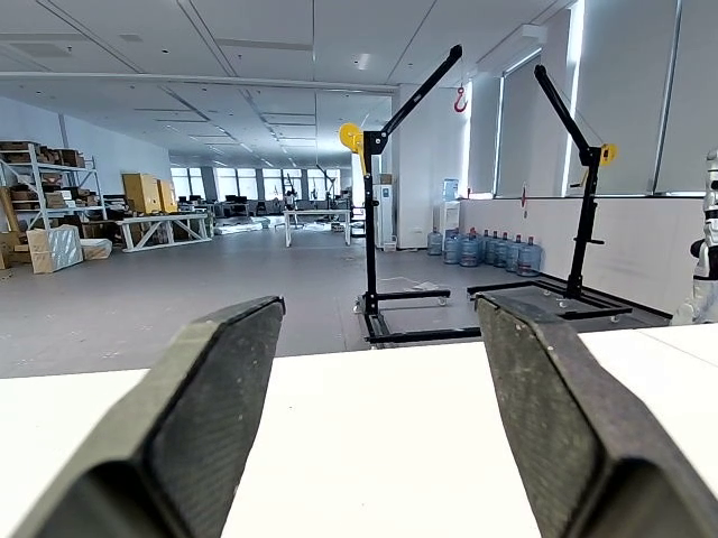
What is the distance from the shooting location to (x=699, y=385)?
1.291 feet

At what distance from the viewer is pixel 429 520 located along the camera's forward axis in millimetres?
242

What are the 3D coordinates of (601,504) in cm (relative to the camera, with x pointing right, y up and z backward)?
(3.7, -3.5, -5.4)

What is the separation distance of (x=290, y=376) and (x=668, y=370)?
479mm

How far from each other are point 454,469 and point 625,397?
0.268m

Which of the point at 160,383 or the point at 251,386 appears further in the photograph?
the point at 251,386

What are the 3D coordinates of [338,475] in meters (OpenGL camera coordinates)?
(-0.029, -0.158, -0.282)

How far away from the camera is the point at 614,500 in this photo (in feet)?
0.174

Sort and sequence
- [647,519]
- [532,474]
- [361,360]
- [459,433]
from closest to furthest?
[647,519] → [532,474] → [459,433] → [361,360]

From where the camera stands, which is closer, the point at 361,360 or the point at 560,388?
the point at 560,388

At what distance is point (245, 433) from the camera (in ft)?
0.253

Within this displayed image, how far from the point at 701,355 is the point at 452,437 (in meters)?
0.403

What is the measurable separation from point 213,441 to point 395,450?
0.275 meters

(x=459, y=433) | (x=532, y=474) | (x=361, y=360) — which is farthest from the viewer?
(x=361, y=360)

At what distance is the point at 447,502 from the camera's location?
0.256 meters

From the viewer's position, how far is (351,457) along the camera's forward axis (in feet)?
0.983

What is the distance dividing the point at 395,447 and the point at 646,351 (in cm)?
40.7

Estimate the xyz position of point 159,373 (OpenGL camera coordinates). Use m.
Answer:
(-0.038, -0.016, -0.060)

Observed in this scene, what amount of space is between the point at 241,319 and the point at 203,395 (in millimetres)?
19

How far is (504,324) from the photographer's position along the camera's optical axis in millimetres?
81

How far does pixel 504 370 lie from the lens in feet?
0.268

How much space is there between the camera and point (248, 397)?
0.260 feet
